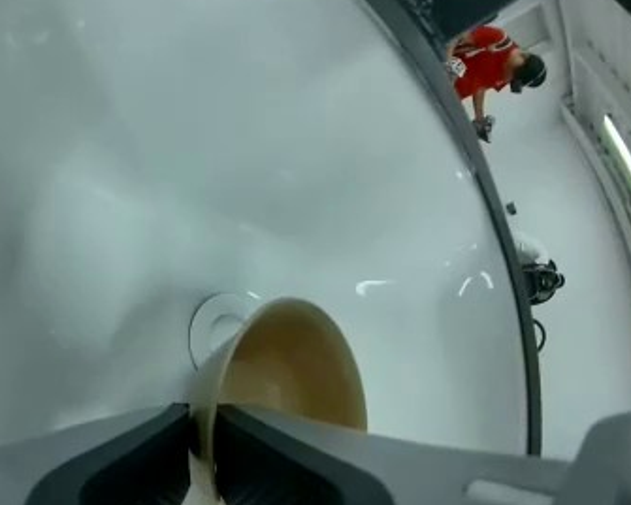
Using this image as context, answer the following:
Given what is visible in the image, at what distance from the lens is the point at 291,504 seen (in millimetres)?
66

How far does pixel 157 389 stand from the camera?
0.442ft

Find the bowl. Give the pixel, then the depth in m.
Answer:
[300,368], 0.147 m

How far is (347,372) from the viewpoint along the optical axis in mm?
157

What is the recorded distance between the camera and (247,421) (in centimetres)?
8.8

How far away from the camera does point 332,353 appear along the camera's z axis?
15.2 cm

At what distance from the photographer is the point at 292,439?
76 mm

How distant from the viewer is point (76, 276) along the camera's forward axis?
11.6 centimetres

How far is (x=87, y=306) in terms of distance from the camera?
117 millimetres
